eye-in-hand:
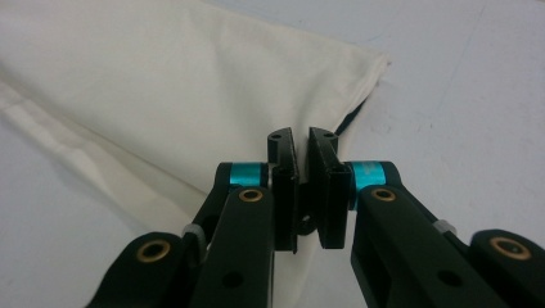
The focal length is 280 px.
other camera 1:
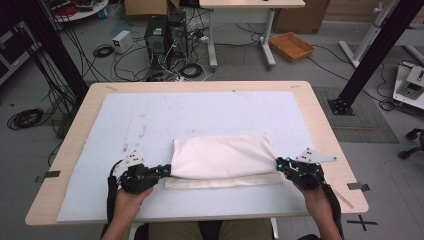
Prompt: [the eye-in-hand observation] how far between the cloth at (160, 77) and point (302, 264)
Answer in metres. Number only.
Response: 0.174

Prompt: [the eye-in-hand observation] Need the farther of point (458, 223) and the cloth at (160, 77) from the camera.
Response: cloth at (160, 77)

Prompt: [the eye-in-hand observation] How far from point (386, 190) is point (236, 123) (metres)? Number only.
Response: 0.127

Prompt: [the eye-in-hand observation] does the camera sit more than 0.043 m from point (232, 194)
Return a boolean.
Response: true

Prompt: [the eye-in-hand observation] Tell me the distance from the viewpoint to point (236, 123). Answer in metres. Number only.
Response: 0.185

